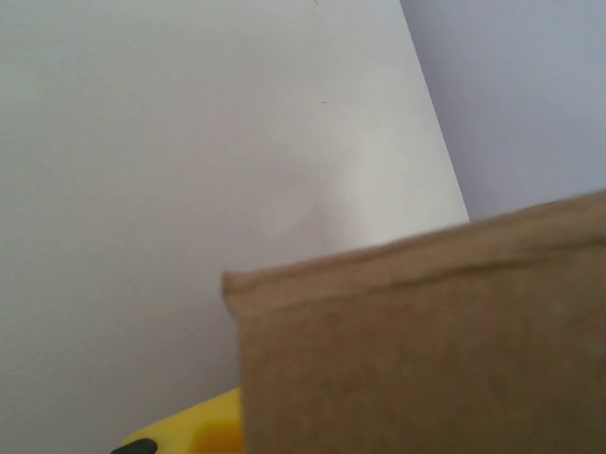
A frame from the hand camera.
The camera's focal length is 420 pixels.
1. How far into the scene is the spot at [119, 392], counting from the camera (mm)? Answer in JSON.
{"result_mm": 132}
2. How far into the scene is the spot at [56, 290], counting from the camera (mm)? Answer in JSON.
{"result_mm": 123}
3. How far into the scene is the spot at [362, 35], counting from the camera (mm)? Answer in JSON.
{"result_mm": 419}
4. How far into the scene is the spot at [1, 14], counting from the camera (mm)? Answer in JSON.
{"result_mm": 129}
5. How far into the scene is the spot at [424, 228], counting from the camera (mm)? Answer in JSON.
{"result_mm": 443}
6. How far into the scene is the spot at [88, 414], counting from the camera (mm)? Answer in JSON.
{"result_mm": 122}
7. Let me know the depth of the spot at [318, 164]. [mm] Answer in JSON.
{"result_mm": 280}
